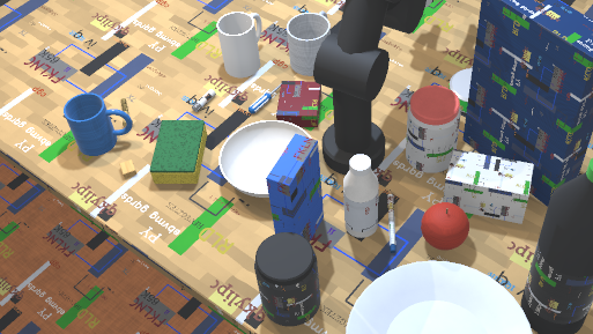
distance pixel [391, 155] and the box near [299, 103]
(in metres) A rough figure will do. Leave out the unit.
0.2
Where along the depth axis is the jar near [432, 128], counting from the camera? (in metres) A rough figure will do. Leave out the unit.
1.1
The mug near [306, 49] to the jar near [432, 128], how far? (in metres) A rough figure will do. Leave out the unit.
0.3
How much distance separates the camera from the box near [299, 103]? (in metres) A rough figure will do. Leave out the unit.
1.3
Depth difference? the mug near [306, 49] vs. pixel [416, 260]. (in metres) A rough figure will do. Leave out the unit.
0.2
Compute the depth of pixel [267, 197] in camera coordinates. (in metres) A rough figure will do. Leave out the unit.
1.2
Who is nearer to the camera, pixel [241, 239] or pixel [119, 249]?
pixel [241, 239]
